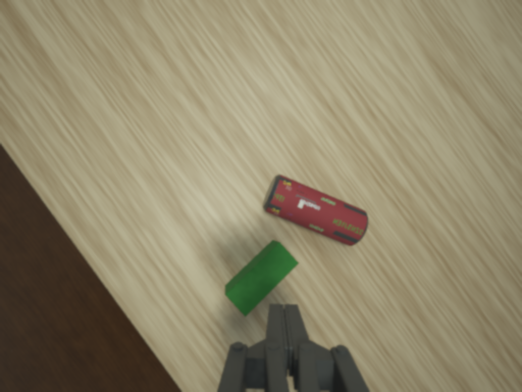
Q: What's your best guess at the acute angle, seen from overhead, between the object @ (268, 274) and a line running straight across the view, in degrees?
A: 43
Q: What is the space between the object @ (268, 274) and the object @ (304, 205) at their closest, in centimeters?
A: 3.0
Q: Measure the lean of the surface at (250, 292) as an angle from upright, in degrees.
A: 90
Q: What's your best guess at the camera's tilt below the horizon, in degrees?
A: 80
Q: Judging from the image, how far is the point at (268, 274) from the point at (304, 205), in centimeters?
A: 9.3
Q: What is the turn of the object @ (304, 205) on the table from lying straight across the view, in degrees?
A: 22
